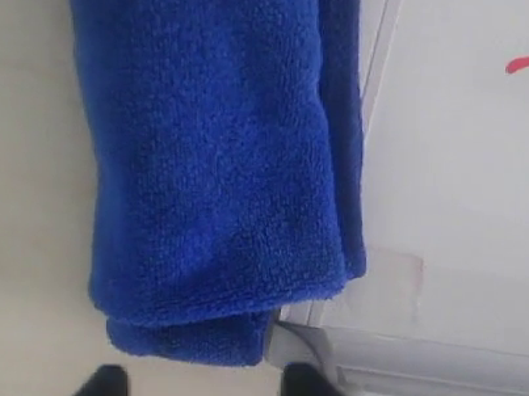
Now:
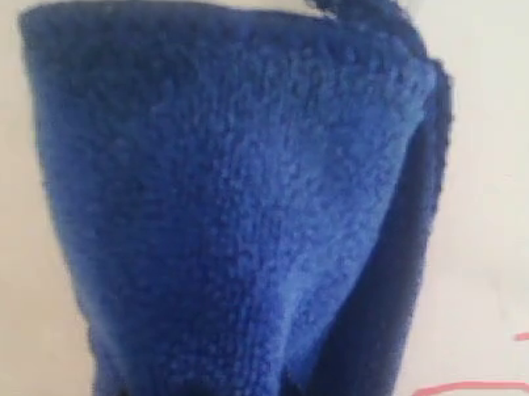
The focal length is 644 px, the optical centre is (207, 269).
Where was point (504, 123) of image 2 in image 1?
out of view
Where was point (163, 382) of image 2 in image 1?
moved
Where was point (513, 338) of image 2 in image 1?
out of view
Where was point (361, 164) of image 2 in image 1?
out of view
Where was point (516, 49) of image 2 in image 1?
out of view
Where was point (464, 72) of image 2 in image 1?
out of view
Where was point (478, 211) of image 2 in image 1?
out of view
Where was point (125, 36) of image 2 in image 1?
out of view
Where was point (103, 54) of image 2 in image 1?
out of view
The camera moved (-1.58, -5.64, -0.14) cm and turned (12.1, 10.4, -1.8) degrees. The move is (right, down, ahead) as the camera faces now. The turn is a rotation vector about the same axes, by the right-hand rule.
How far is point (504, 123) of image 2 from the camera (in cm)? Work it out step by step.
Match in image 1: out of view, so can't triangulate
Estimated depth ≈ 21.3 cm
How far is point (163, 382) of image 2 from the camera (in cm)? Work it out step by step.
Match in image 1: it moved, so can't triangulate
Estimated depth ≈ 10.0 cm
